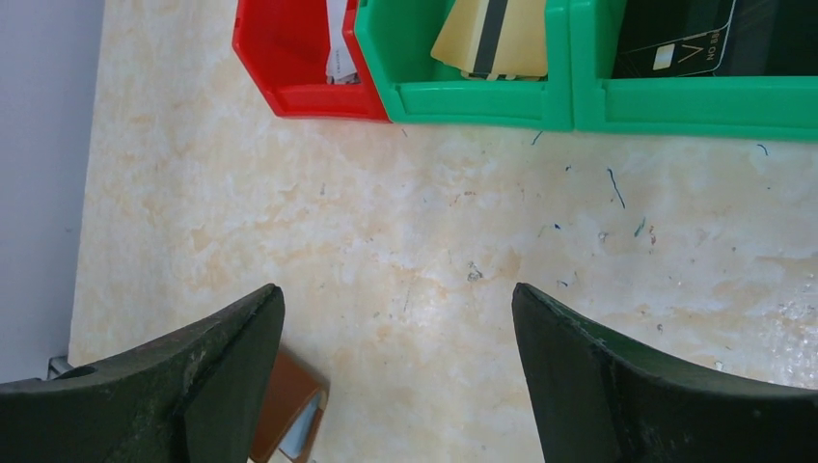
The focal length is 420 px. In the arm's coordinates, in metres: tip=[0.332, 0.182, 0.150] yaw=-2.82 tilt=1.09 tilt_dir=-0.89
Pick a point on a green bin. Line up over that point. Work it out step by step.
Green bin: pixel (427, 95)
Where the gripper would land: (519, 288)
Error right in the picture ≈ -0.038 m
Error up in the picture ≈ 0.115 m
Picture right, in the arm's axes = (cos(yaw), sin(yaw)) = (cos(-2.82), sin(-2.82)) = (-0.949, -0.316)
Picture up, in the arm's axes = (-sin(yaw), cos(yaw)) = (0.316, -0.949)
Move = error right × picture right + error up × picture up = -0.038 × (-0.949, -0.316) + 0.115 × (0.316, -0.949) = (0.072, -0.097) m
Goal = tip + move = (0.332, 0.182) + (0.072, -0.097) = (0.404, 0.085) m
Distance to move = √(0.072² + (-0.097)²) = 0.121 m
Lined up before moving (within 0.02 m)? 0.121 ≥ 0.02, so no
